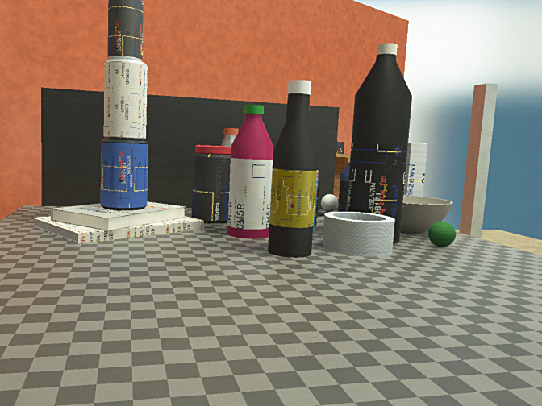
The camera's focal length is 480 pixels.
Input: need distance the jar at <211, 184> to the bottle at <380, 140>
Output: ~29.8 centimetres
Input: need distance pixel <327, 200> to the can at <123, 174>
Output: ~51.9 centimetres
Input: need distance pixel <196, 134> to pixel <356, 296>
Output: ~94.9 centimetres
